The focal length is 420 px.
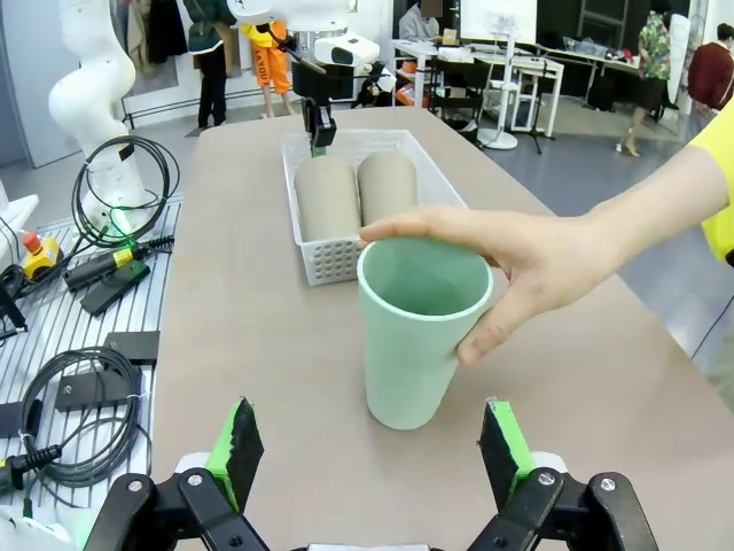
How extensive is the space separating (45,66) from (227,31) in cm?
198.6

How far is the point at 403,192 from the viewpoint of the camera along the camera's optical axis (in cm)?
53.0

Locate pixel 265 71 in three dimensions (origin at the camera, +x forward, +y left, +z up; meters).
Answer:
(3.262, 0.918, 1.928)

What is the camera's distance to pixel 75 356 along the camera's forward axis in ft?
1.771

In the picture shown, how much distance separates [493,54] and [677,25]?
391.1 centimetres

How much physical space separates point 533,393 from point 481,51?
3.253 metres

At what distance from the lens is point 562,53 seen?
3.699 metres

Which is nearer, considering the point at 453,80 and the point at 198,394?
the point at 198,394

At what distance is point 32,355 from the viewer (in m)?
0.566

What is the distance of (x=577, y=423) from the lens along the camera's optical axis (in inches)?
13.75

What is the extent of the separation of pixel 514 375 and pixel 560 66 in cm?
347.0

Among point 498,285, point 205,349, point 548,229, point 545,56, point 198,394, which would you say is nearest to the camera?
point 548,229

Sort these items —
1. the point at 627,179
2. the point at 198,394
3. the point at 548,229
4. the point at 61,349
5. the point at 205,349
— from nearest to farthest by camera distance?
1. the point at 548,229
2. the point at 198,394
3. the point at 205,349
4. the point at 61,349
5. the point at 627,179

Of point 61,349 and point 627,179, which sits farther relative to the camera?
point 627,179

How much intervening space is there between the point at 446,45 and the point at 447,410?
3217 mm

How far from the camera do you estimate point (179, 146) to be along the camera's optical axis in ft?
10.075

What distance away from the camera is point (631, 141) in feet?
10.135

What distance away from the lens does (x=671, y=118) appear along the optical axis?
4.309 meters

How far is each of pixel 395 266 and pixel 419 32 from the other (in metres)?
3.866

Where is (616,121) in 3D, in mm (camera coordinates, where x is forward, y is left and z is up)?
(4040, -2922, 1996)

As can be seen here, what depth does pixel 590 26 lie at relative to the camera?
3.925 metres

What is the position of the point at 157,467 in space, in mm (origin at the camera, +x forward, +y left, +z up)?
(310, 186, -156)

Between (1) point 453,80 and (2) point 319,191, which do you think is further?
(1) point 453,80
